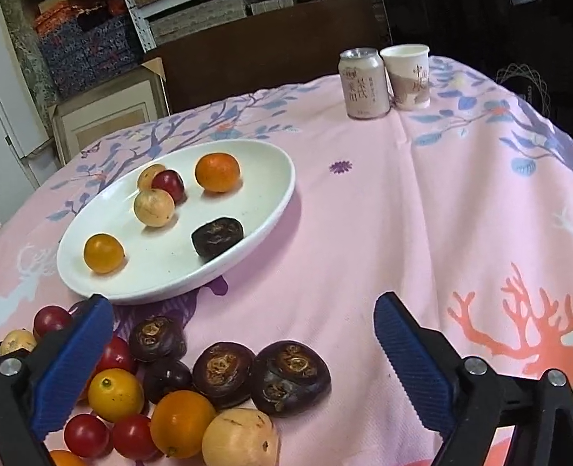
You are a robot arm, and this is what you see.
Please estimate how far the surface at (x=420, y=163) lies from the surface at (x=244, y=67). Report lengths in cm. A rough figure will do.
98 centimeters
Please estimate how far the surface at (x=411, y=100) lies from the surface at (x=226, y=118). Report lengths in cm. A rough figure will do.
31 centimeters
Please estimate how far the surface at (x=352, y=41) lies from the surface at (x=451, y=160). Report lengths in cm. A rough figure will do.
92 centimeters
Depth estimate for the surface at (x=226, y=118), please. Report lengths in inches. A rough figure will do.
22 inches
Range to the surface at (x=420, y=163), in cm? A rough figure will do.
32 centimeters
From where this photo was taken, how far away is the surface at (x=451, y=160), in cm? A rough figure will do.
31 centimeters
